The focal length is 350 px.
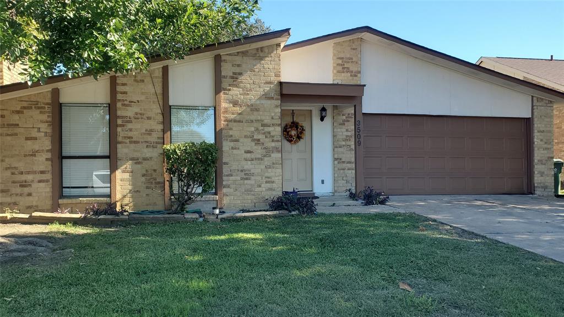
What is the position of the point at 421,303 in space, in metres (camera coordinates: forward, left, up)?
(3.11, -1.25, -1.30)

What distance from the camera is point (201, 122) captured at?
7.66 meters

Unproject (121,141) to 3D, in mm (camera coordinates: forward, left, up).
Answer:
(7180, 3311, 342)

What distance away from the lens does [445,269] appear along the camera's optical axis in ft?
13.0

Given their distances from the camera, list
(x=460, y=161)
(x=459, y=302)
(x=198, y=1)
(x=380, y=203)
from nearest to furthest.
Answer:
(x=459, y=302)
(x=198, y=1)
(x=380, y=203)
(x=460, y=161)

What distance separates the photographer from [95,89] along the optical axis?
7.15 meters

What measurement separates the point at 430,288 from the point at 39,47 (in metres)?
5.46

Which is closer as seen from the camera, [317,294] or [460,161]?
[317,294]

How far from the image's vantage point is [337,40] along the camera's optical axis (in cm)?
958

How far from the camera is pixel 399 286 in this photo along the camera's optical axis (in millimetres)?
3504

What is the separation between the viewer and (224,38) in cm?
855

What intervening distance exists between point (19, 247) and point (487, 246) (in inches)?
257

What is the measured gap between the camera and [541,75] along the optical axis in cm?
1327

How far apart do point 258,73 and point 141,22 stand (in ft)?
10.0

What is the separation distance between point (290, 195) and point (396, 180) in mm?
4152

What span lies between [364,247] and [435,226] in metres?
2.08

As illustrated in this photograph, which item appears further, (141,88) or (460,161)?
(460,161)

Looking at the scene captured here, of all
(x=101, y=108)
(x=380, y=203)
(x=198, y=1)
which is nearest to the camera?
(x=198, y=1)

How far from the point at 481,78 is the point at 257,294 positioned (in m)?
10.1

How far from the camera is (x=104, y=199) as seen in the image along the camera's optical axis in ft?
23.3

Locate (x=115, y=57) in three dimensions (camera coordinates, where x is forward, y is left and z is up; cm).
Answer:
(448, 215, 131)

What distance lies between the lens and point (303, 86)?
27.0 ft

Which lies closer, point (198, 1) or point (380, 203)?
point (198, 1)
